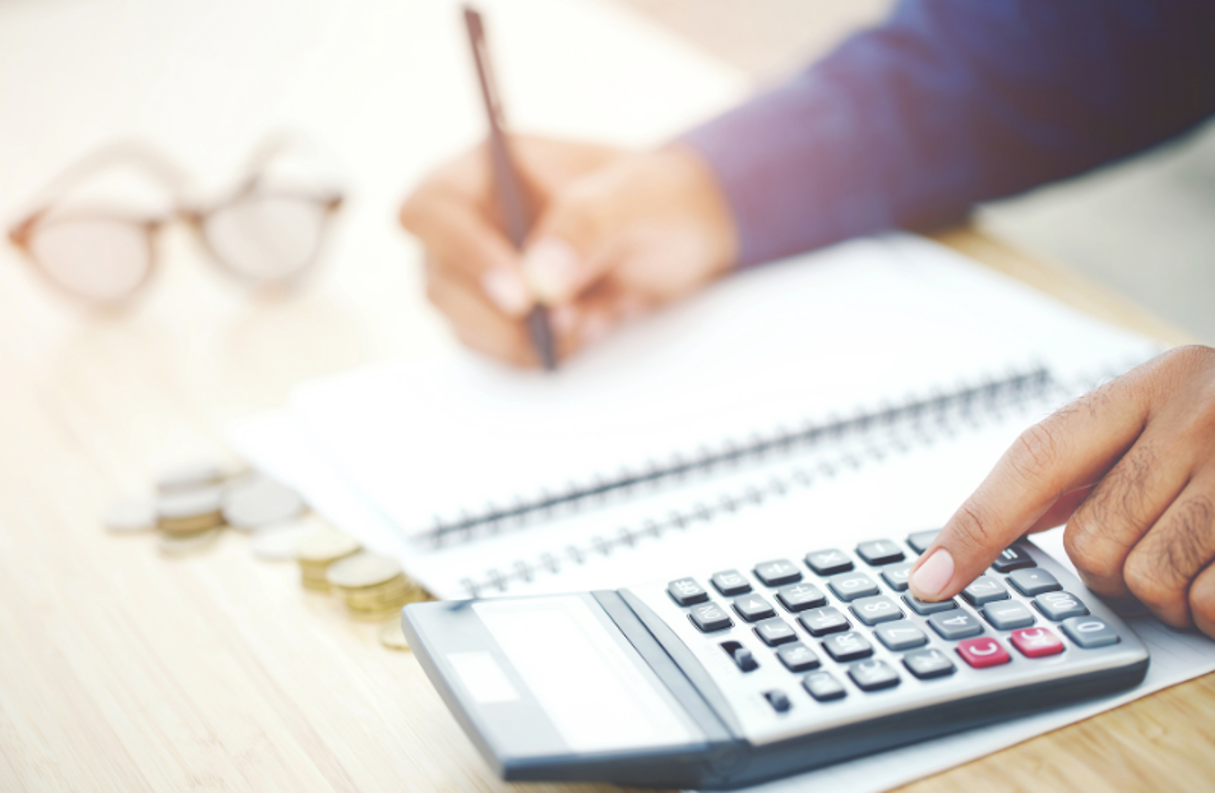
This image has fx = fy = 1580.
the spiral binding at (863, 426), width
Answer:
About 0.016m.
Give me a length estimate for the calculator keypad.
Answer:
About 0.103m.
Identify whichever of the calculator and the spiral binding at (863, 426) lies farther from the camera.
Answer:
The spiral binding.
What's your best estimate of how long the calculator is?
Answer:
About 0.151m.
